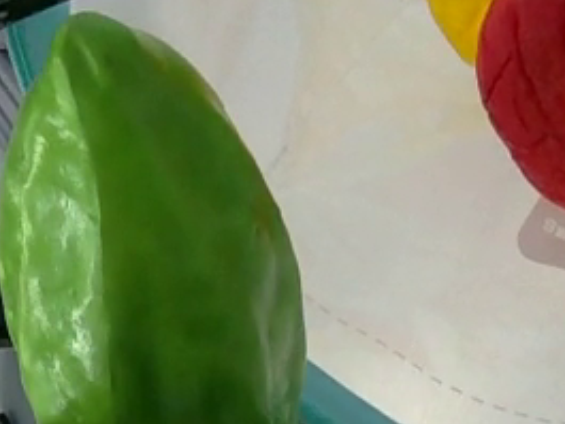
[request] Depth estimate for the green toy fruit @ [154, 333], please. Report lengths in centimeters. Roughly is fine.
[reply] 12 cm
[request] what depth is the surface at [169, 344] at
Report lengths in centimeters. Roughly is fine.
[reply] 12 cm
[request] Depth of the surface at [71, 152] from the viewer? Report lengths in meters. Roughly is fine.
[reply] 0.11 m
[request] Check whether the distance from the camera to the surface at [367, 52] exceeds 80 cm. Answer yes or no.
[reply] no
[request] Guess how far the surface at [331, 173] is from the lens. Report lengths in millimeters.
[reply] 398 mm
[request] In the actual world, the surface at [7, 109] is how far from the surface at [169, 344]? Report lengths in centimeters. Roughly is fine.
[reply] 74 cm
